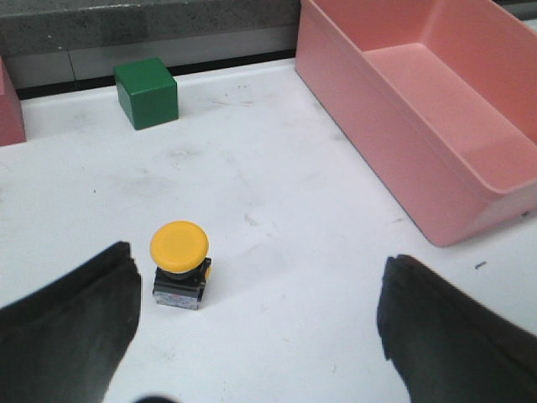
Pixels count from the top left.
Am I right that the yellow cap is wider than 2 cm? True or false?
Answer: true
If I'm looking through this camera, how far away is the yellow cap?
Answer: roughly 27.1 cm
